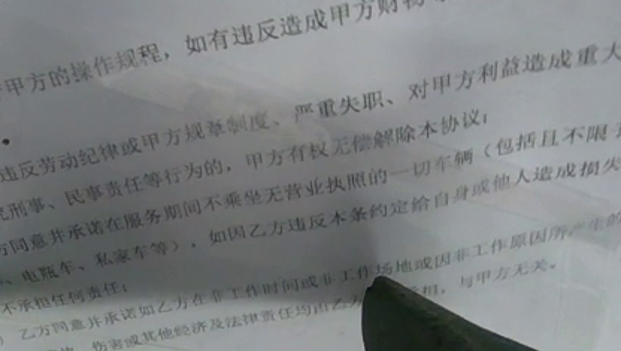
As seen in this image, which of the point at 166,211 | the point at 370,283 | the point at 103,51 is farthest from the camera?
the point at 370,283

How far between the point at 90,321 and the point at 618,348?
137mm

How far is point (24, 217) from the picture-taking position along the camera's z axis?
4.98 inches

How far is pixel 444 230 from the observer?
149mm

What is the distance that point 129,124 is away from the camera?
12.0 centimetres

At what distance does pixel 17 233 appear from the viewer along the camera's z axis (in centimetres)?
12.8

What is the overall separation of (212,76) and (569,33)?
2.57 inches

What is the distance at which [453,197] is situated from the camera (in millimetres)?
145

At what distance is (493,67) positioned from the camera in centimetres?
13.0

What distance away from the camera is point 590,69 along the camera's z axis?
0.441ft

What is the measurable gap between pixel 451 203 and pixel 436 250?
0.041ft

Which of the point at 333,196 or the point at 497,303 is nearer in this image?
the point at 333,196

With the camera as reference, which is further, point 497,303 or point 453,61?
point 497,303

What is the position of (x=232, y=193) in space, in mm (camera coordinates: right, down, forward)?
(-16, 4, 133)

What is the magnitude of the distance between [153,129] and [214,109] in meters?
0.012

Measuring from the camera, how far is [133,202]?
130 mm

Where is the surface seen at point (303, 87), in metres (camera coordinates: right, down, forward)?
(-0.002, -0.016, 0.124)

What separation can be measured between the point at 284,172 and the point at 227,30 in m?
0.032

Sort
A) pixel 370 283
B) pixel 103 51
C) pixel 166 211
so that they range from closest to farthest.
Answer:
pixel 103 51, pixel 166 211, pixel 370 283

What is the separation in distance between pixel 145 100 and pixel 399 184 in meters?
0.055

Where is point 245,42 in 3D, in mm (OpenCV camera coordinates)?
(-12, -24, 117)

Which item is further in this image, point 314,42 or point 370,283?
point 370,283

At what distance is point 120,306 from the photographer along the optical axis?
0.145 metres
